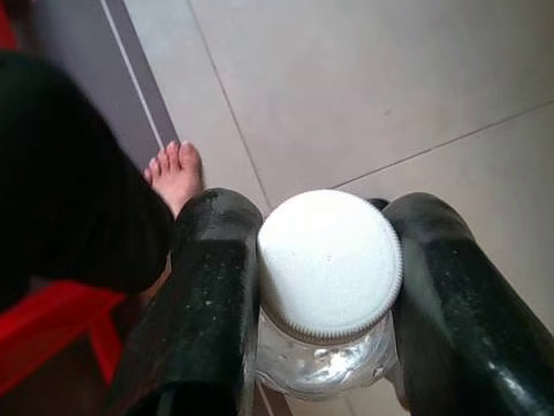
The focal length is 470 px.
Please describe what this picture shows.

Two black gripper fingers hold a clear container with a white ribbed cap above a tiled floor, with a person's bare foot and part of a red object visible on the left.

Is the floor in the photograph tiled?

Yes, it is tiled.

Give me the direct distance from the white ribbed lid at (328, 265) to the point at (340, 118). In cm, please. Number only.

59.4

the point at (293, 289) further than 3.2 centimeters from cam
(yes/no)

Yes.

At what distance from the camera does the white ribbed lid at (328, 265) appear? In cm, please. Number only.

8.1

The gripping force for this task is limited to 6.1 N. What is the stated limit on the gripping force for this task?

6.1 N

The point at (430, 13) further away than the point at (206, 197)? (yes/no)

Yes.

